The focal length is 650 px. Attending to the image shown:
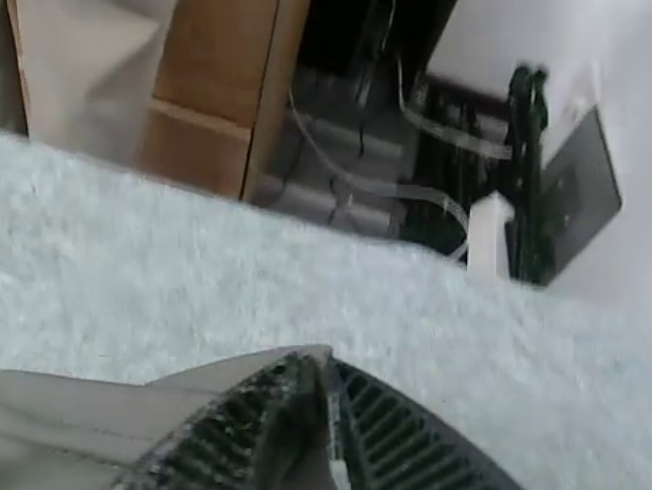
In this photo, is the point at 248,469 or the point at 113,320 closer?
the point at 248,469

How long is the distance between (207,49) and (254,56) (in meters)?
0.054

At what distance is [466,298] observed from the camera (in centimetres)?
35.3

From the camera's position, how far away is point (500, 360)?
33.4 cm

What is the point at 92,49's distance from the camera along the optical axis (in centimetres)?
61.0

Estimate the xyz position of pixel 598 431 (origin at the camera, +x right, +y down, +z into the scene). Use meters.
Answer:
(0.137, 0.094, 0.320)

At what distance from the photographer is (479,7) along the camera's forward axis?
1.044 meters

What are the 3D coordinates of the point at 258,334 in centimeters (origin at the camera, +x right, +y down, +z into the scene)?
(-3.3, 4.4, 32.4)

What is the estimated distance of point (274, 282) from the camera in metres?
0.341

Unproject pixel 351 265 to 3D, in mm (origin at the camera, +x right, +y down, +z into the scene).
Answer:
(14, 11, 355)

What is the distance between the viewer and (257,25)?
2.431 ft

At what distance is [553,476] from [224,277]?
0.623 feet

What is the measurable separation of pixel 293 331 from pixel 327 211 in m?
0.742

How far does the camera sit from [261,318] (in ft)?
1.080

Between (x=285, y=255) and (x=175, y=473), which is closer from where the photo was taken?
(x=175, y=473)

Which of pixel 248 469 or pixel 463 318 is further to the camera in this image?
pixel 463 318

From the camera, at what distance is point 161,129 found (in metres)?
0.849

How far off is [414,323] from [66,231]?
7.26 inches

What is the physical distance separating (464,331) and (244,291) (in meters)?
0.118

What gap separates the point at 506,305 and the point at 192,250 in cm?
17.2

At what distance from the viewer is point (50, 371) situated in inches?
11.83
